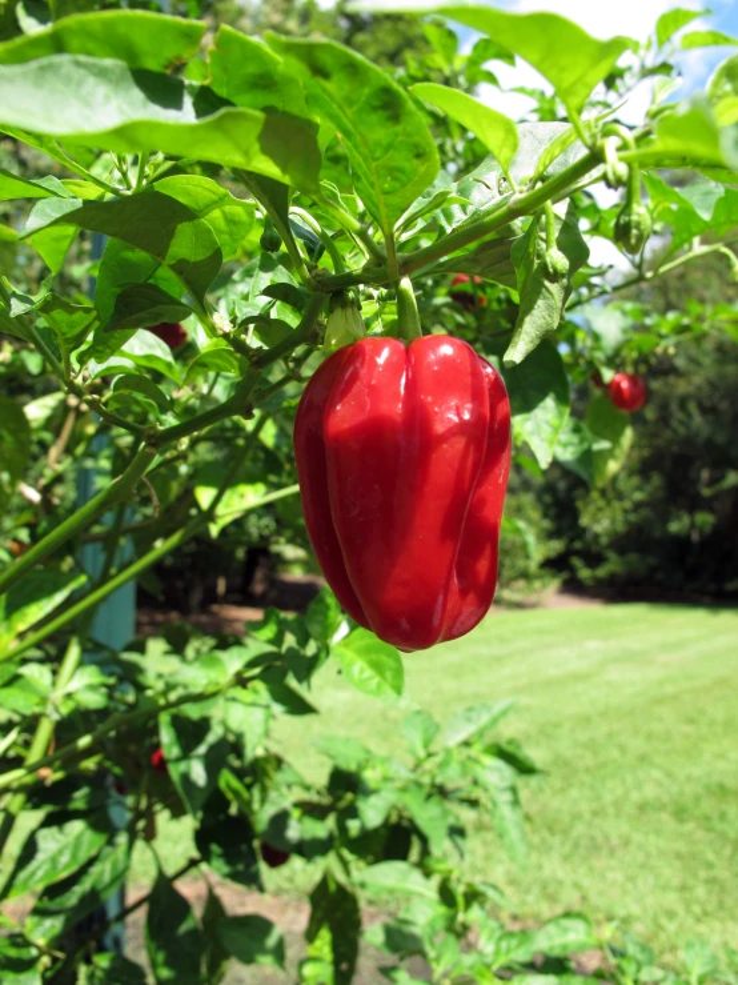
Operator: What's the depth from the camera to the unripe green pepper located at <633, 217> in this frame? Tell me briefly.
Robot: Roughly 42.3 centimetres from the viewpoint.
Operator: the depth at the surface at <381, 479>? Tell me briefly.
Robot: 45.2 centimetres from the camera.
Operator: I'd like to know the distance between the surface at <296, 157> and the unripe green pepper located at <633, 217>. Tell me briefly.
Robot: Straight line: 10.4 centimetres.
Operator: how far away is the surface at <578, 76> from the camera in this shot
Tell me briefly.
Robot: The depth is 39.5 centimetres.
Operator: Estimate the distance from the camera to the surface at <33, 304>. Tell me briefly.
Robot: That's 48.2 centimetres.
